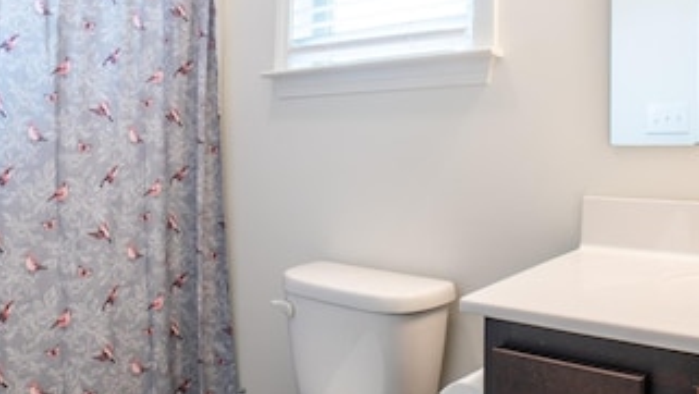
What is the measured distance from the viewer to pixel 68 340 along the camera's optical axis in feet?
5.31

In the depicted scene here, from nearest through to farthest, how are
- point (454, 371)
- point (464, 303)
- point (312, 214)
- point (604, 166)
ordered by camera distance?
point (464, 303) < point (604, 166) < point (454, 371) < point (312, 214)

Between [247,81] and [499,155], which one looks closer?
[499,155]

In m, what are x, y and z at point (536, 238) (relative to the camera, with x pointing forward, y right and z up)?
(1.30, 0.41, -0.09)

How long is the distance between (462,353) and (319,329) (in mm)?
343

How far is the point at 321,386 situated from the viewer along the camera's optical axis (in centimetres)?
145

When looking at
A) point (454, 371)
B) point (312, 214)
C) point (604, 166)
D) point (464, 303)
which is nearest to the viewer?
point (464, 303)

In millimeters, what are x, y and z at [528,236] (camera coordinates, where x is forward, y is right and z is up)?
(1316, 394, -84)

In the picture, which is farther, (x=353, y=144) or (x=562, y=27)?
(x=353, y=144)

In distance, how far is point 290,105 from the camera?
173 cm

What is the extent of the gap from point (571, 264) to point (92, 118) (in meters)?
1.27

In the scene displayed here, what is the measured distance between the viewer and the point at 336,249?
5.43 ft

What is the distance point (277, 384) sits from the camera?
1843mm

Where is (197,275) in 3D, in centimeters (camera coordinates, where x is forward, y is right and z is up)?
(187, -47, -24)

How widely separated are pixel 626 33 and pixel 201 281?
1.35 m

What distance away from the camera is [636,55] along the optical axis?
3.81ft

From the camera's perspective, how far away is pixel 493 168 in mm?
1355

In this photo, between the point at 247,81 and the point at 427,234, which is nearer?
the point at 427,234

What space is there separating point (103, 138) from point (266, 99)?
0.47 m

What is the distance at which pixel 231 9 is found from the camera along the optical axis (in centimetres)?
188

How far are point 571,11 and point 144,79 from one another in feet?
3.82

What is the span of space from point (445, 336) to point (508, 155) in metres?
0.45

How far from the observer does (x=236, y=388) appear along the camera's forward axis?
76.6 inches
